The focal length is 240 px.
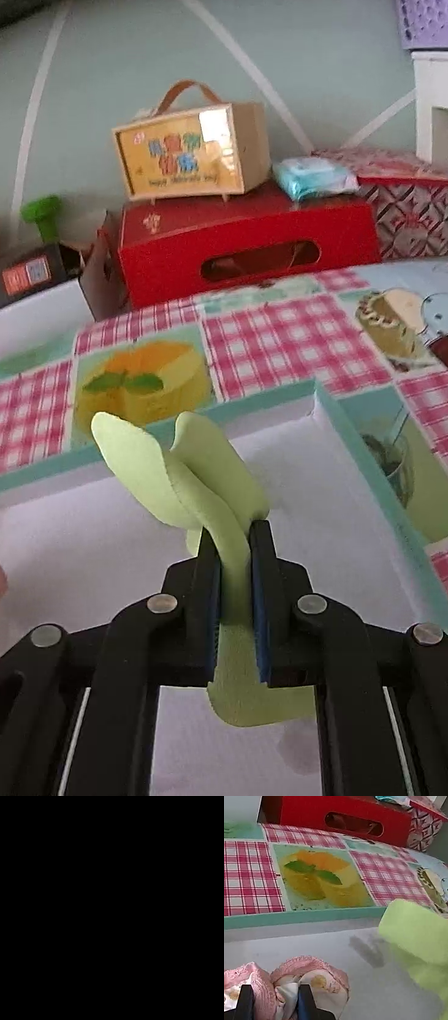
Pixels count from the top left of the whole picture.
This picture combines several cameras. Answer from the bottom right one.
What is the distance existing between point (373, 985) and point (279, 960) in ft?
0.294

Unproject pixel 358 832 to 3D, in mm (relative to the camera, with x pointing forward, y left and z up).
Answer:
(494, -54, 161)

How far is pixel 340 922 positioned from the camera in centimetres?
22.8

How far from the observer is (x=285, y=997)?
10.9 centimetres

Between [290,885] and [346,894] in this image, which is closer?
[290,885]

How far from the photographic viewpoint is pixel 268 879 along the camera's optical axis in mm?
249

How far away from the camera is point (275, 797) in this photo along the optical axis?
41.1cm

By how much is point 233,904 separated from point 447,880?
0.406 meters

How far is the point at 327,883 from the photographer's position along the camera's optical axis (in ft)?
0.926

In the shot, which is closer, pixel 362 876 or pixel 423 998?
pixel 423 998

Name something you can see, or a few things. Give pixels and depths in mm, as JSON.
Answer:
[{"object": "tray", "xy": [235, 927], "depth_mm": 171}]

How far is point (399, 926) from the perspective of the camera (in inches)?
7.33

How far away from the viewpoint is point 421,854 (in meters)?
0.490

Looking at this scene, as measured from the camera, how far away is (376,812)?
0.492m

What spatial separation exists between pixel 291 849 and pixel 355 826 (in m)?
0.233

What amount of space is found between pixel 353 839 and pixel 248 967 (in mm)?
321

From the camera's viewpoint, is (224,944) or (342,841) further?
(342,841)

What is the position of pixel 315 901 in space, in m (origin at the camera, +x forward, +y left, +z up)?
(0.256, 0.022, 0.007)
